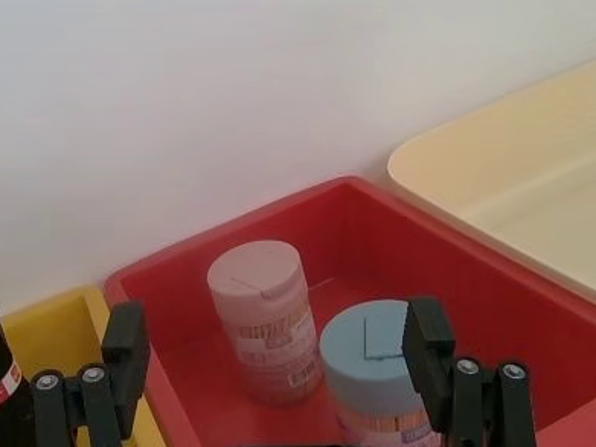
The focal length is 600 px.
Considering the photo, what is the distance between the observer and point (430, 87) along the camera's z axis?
443 millimetres

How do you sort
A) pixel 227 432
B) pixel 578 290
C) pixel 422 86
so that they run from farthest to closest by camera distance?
pixel 422 86
pixel 227 432
pixel 578 290

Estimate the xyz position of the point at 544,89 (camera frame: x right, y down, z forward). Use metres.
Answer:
(0.185, -0.100, 0.470)

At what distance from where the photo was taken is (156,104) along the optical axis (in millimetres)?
344

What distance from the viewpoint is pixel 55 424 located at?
13.4 cm

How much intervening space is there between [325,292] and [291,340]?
0.106 meters

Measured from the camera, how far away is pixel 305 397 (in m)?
0.337

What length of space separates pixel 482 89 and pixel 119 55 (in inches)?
10.75

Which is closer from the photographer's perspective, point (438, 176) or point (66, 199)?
point (66, 199)

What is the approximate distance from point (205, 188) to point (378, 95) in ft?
0.457

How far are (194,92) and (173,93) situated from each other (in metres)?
0.013

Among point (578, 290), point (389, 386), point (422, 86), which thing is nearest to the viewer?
point (389, 386)

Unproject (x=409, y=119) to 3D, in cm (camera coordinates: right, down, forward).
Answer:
(7.9, -7.4, 44.3)

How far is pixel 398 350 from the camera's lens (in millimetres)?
237

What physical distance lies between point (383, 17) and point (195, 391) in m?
0.267

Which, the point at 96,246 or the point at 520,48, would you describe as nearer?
the point at 96,246

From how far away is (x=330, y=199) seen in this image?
1.351 feet

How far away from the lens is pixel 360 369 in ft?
0.766

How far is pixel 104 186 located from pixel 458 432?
0.261m

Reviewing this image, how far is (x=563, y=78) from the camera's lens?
47.5cm

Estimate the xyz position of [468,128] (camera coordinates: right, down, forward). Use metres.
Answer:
(0.123, -0.068, 0.450)

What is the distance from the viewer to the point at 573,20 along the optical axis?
48.1 centimetres

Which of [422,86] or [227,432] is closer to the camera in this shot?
[227,432]
